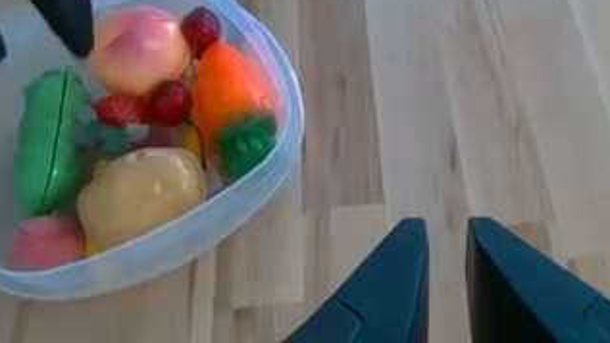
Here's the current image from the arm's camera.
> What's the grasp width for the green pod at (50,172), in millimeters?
Roughly 30mm
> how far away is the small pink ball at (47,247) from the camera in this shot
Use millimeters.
Roughly 285mm
